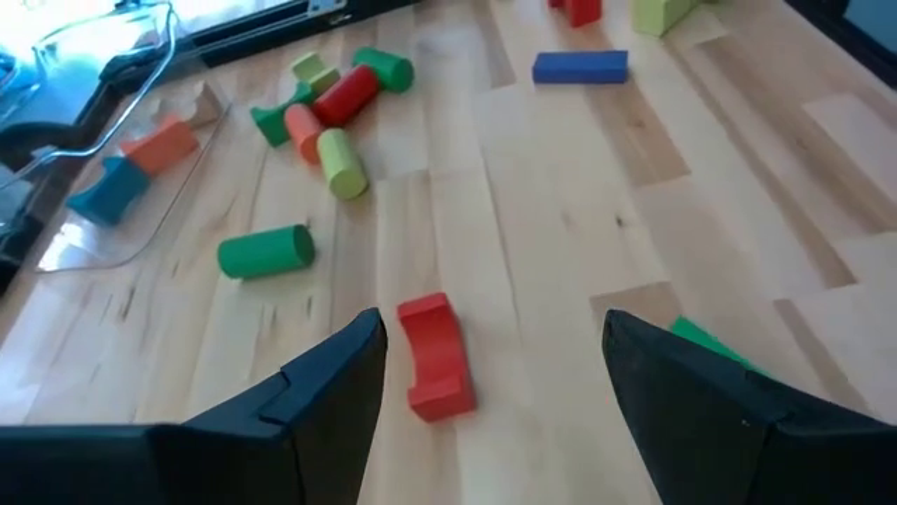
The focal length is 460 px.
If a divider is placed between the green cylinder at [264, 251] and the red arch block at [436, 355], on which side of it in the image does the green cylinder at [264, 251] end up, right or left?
left

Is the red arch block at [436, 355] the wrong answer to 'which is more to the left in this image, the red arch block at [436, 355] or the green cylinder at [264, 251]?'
yes

